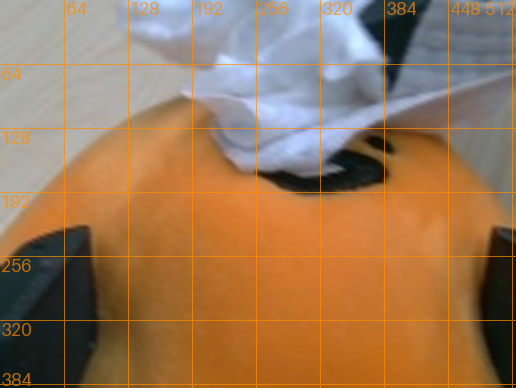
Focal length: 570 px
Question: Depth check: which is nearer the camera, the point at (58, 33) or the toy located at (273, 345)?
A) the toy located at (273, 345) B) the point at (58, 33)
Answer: A)

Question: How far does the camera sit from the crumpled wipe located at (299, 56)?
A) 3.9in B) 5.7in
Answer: A)

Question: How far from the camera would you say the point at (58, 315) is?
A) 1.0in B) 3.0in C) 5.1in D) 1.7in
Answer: B)

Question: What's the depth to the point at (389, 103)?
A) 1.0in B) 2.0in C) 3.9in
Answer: C)

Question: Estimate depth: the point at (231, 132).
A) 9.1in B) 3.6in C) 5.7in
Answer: B)

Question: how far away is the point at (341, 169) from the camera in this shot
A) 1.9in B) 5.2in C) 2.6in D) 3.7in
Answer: D)

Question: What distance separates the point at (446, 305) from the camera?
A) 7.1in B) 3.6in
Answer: B)

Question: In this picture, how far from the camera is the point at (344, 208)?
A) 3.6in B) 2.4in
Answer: A)

